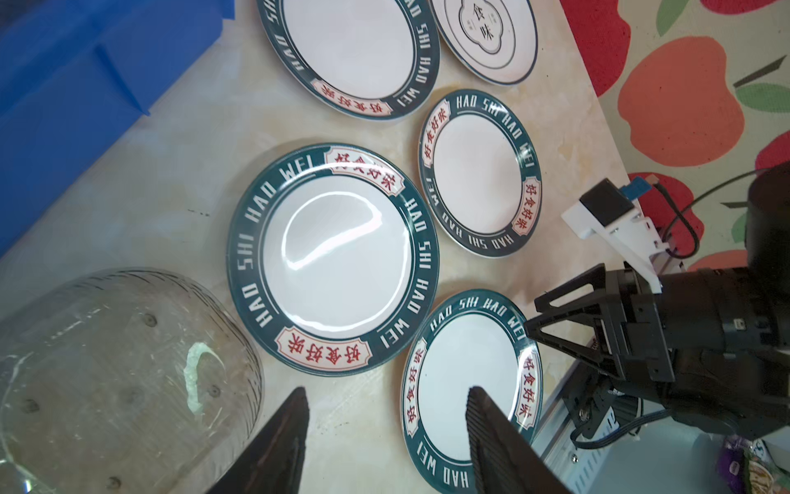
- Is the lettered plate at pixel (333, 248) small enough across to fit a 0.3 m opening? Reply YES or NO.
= YES
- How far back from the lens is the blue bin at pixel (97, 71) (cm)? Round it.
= 13
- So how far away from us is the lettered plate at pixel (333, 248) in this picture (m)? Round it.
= 0.24
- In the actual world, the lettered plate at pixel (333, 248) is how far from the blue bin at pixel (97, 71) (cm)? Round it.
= 16
